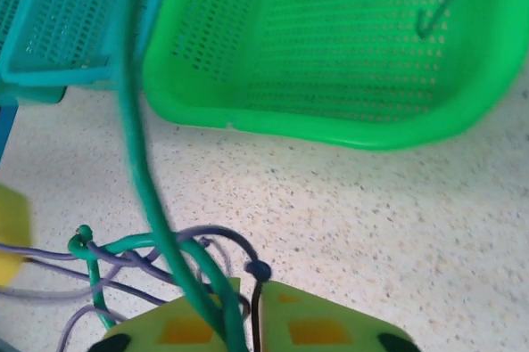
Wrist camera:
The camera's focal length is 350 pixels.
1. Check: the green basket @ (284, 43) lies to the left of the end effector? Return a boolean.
false
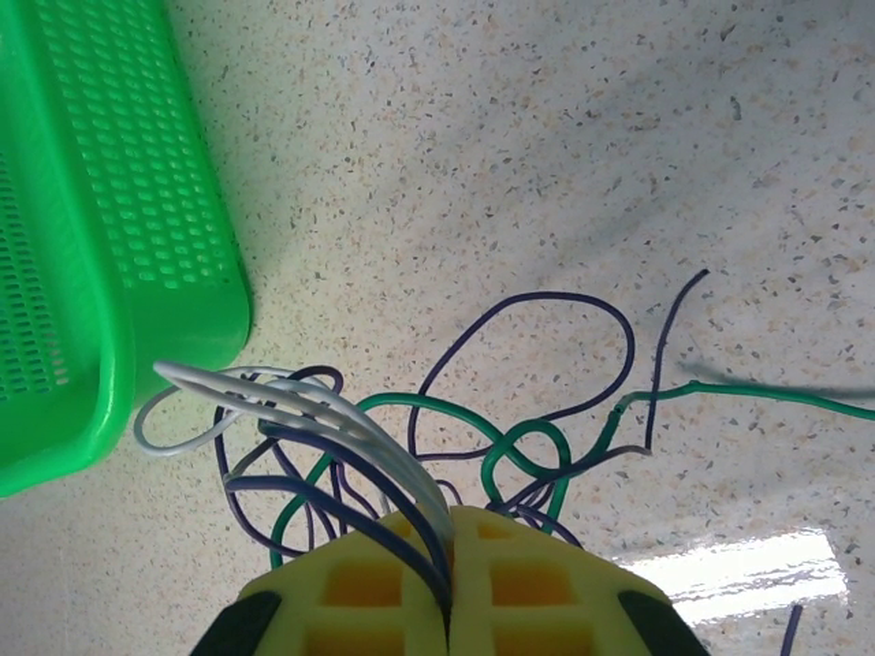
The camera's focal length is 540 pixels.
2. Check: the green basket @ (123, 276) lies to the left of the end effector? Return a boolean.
true
